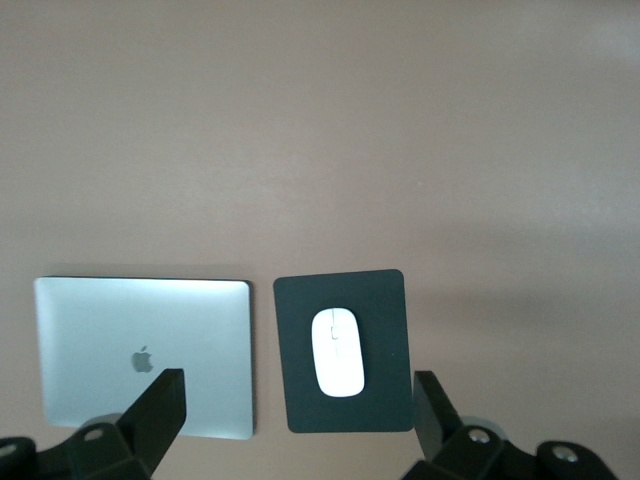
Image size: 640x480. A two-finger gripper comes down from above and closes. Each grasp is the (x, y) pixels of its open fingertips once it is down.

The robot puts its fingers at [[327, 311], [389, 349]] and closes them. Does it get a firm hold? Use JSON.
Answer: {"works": false, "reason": "finger_hits_object"}

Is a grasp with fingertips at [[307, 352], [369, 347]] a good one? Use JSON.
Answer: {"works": true}

